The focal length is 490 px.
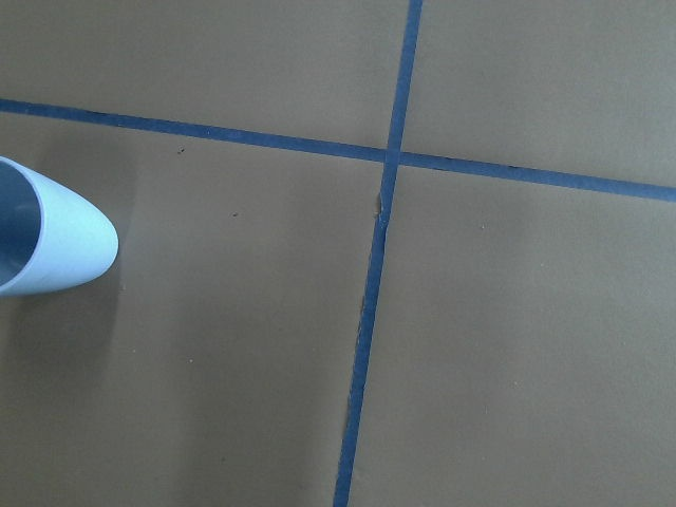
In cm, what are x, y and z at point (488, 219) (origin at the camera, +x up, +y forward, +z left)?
(2.4, 35.8, -10.9)

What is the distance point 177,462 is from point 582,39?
0.43 meters

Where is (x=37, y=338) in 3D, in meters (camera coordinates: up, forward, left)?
(-0.065, 0.364, 0.225)

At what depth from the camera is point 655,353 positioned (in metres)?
0.34

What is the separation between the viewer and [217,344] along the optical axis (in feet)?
1.17

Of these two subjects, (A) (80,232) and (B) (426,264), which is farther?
(B) (426,264)

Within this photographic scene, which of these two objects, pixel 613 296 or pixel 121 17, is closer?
pixel 613 296

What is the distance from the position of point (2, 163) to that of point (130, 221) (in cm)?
10.7

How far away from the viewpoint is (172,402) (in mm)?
355

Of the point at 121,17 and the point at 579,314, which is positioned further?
the point at 121,17

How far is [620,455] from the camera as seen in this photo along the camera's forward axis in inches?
13.39

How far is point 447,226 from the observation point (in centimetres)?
35.9

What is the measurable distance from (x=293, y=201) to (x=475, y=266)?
5.62 inches

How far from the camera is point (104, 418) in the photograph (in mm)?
356

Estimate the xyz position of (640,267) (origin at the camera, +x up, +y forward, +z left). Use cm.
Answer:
(-1.1, 35.1, -21.7)

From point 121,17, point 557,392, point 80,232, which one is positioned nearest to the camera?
point 80,232

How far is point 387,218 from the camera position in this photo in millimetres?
362

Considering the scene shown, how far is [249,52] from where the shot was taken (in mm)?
378

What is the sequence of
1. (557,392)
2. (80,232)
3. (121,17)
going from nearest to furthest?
(80,232), (557,392), (121,17)

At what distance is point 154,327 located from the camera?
36.1 cm

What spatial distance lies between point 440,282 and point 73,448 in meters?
0.29

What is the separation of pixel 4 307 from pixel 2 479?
0.12 m

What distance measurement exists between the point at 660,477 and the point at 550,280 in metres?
0.15
